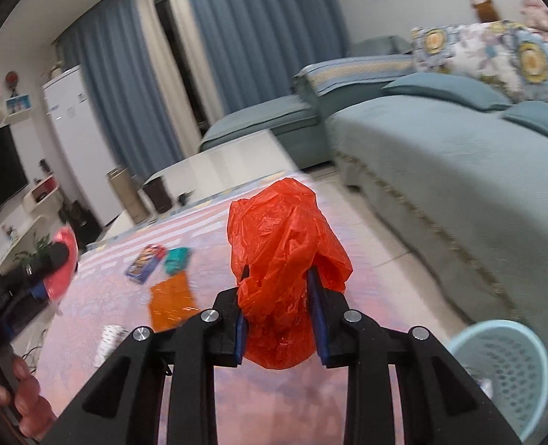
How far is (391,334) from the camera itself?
69mm

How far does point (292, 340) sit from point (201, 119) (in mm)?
2492

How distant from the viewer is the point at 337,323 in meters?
0.076

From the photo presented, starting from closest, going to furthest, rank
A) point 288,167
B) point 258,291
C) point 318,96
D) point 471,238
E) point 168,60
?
1. point 258,291
2. point 471,238
3. point 288,167
4. point 318,96
5. point 168,60

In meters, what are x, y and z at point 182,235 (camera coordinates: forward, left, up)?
(0.460, 0.194, -0.028)

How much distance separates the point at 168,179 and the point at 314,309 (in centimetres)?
99.5

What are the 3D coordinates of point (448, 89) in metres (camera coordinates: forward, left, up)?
(0.558, -0.655, 0.504)

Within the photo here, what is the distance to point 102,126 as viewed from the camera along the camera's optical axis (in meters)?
1.831

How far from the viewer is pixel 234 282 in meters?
0.306

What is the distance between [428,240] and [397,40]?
62.14 inches

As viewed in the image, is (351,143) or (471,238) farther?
(351,143)

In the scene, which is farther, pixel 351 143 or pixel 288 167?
pixel 351 143

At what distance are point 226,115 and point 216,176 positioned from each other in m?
1.694

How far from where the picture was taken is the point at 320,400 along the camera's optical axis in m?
0.150

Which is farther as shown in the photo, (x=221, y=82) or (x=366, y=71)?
(x=221, y=82)

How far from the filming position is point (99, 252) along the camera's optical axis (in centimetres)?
54.2

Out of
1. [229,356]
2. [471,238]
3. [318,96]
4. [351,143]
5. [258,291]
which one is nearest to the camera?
[229,356]

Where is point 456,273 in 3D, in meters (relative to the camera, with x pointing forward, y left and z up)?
(0.442, -0.472, -0.136)

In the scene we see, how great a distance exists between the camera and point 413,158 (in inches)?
19.87

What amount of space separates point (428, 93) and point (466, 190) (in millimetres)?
621

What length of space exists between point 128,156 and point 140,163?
0.171m

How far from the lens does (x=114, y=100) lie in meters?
1.732

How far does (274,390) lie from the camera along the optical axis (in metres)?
0.170
